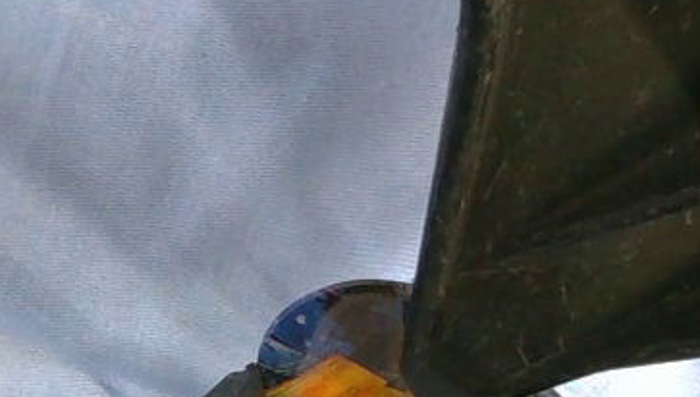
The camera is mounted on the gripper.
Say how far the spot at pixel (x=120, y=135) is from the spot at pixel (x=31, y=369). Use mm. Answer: roughly 47 mm
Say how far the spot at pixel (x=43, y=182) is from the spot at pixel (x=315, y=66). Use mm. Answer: roughly 56 mm
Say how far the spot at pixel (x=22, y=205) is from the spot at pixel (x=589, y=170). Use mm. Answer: roughly 106 mm
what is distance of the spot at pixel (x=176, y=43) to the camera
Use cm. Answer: Around 16.3 cm.
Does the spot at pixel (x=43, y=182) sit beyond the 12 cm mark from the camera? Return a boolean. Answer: true
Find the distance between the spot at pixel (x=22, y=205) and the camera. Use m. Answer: Estimated at 0.156 m.
